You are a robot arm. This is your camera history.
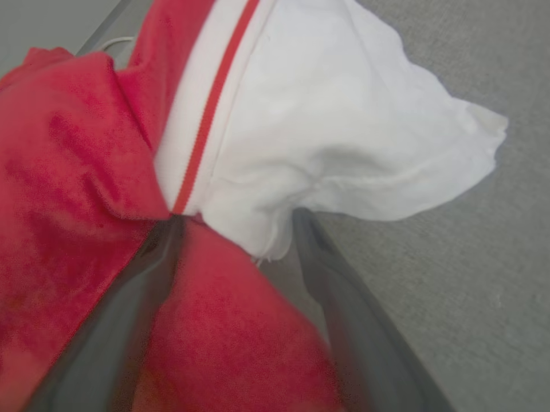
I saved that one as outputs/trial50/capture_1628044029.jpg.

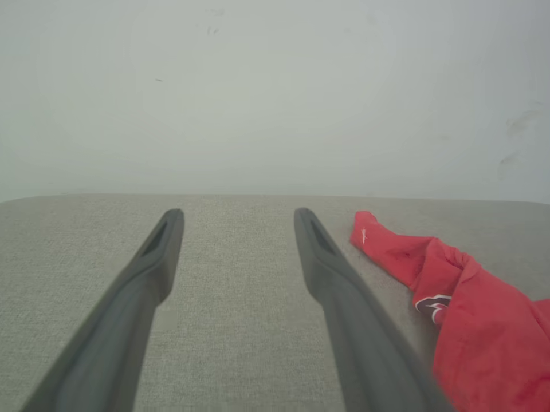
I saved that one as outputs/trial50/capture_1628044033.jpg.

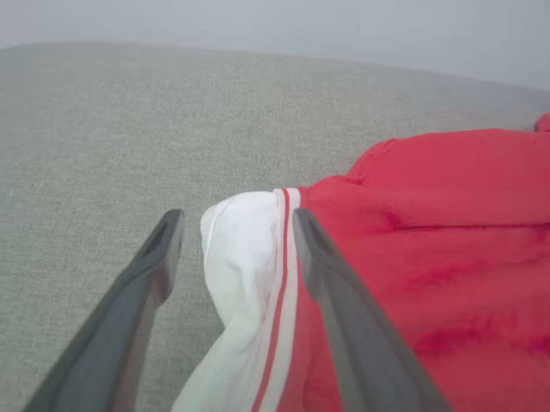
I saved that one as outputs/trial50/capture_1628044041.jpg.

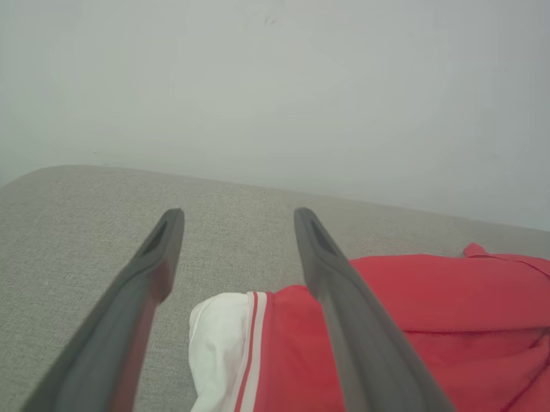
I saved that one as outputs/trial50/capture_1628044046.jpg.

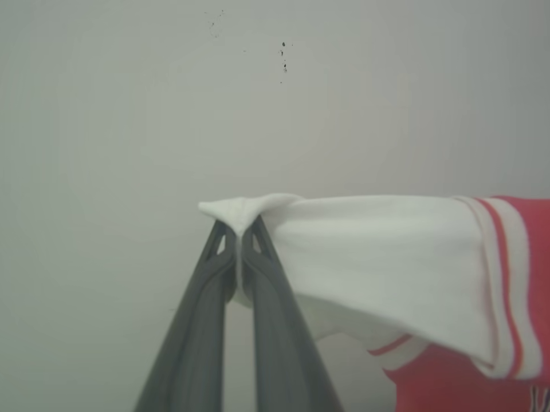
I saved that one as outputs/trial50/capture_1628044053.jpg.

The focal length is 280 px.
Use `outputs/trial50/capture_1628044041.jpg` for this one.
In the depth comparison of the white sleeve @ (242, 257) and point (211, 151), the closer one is the white sleeve @ (242, 257).
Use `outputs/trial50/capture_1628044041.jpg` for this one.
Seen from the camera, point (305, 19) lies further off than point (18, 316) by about 34 cm.
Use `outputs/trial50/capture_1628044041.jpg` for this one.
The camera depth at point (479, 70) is 58 cm.
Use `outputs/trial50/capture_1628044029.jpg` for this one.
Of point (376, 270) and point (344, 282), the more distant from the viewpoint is point (376, 270).
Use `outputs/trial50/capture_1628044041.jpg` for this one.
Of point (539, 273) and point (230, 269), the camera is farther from point (539, 273).
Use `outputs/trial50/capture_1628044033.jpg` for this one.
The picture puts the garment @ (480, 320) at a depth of 23 cm.
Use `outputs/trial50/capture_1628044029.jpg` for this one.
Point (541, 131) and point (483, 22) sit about 8 cm from each other.
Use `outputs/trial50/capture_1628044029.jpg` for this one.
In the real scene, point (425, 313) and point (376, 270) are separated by 3 cm, point to point.
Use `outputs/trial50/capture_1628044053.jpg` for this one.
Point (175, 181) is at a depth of 42 cm.
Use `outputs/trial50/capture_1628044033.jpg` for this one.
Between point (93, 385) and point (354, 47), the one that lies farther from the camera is point (354, 47).
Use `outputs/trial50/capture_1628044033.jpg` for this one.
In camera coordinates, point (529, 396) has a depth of 19 cm.
